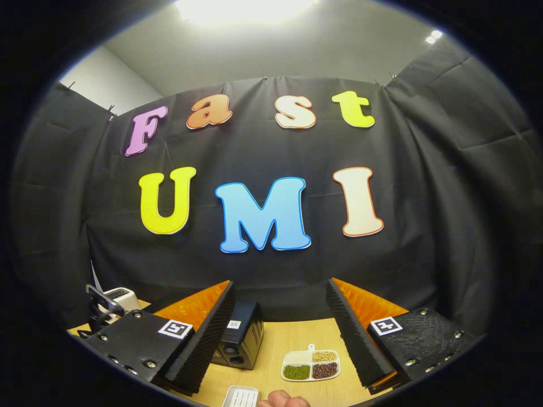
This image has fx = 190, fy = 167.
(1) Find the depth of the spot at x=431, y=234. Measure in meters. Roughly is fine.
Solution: about 0.52 m
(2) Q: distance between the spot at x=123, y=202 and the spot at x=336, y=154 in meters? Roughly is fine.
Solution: about 1.01 m
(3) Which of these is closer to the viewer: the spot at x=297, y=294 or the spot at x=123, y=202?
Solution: the spot at x=297, y=294
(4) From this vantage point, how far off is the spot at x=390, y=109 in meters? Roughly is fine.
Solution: about 0.65 m
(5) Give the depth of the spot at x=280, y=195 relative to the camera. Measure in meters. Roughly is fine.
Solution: about 0.65 m
